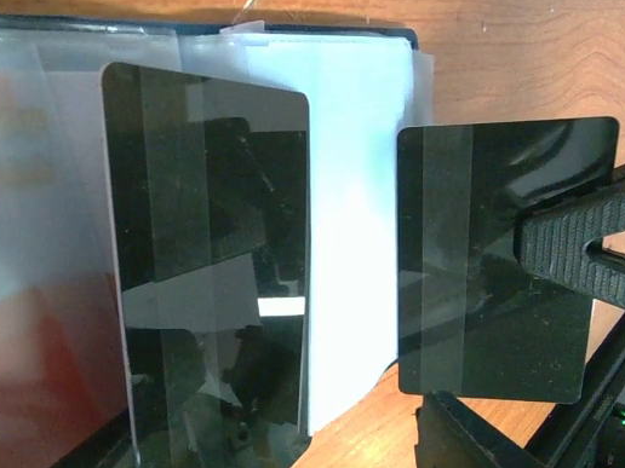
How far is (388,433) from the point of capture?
0.167 m

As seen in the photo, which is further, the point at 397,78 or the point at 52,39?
the point at 397,78

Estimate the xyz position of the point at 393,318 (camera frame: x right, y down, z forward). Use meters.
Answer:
(0.024, 0.025, 0.143)

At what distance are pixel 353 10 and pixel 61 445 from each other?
0.124 metres

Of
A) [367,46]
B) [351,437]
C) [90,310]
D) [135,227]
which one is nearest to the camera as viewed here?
[135,227]

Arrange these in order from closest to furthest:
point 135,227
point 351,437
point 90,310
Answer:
1. point 135,227
2. point 90,310
3. point 351,437

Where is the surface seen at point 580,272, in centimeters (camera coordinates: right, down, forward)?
(7.0, 1.0, 12.6)

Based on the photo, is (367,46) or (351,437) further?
(351,437)

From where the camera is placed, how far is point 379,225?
0.132 meters

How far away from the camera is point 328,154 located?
0.110 m

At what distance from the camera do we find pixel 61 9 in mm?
78

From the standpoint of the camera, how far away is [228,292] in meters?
0.080

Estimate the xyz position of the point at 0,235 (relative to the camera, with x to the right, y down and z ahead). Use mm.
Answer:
(-52, 0, 75)

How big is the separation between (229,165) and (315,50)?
0.041 m

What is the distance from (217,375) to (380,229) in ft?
0.225

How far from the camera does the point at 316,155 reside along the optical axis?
0.353 feet

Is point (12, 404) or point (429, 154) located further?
point (429, 154)

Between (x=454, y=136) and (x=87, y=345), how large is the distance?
0.102 m

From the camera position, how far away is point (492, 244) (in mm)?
134

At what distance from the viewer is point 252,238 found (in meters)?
0.084

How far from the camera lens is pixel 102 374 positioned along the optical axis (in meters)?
0.090

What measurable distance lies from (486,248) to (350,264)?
0.040 meters

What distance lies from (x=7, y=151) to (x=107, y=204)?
0.018 meters
